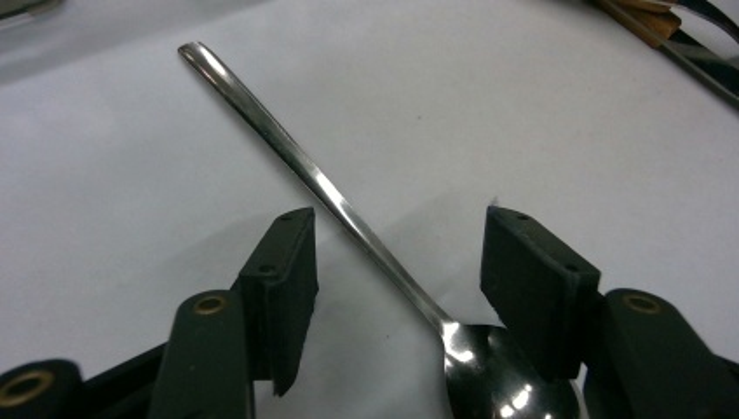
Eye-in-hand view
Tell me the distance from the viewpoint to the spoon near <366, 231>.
4.9 inches
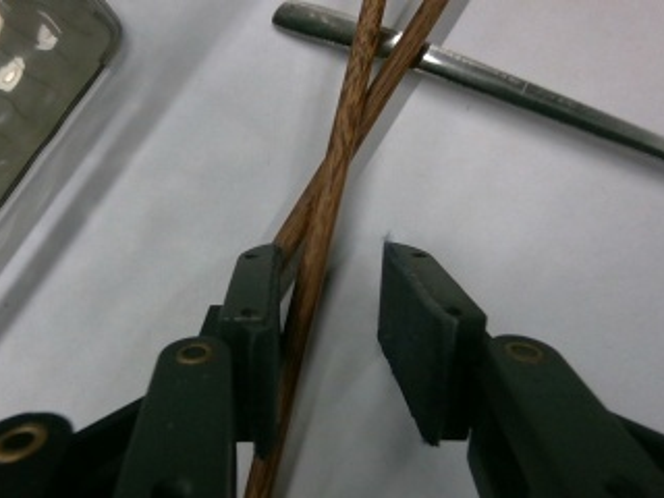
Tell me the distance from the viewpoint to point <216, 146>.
4.9 inches
